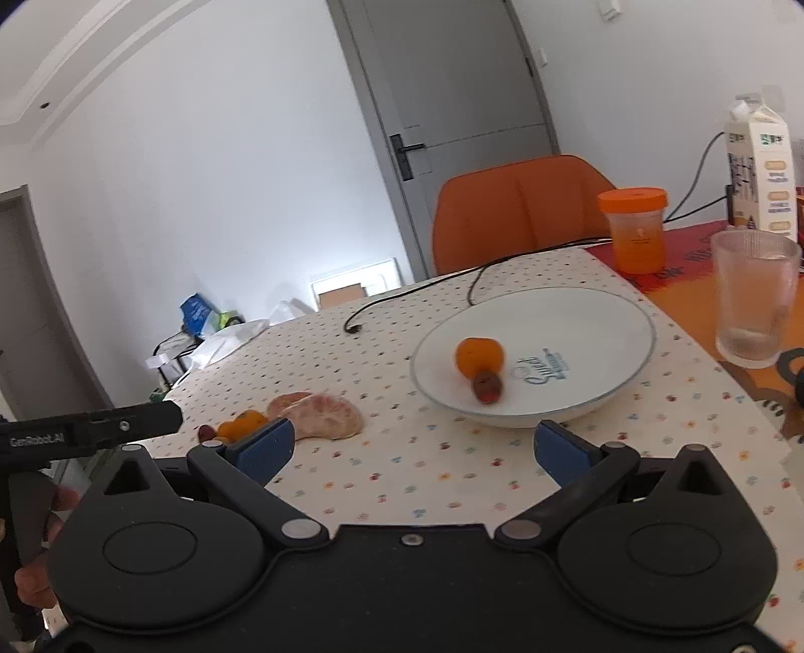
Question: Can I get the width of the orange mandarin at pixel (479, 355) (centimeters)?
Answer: Something like 3.0 centimeters.

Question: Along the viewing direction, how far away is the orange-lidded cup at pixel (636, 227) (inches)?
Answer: 16.3 inches.

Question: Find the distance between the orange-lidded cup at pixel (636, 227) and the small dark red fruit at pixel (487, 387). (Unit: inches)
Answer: It comes to 12.7 inches.

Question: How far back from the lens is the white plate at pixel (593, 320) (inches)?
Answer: 13.0 inches or so.

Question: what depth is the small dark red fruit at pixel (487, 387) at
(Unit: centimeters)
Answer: That's 28.7 centimeters.

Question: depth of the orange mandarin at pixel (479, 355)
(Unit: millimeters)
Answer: Its depth is about 309 millimeters.

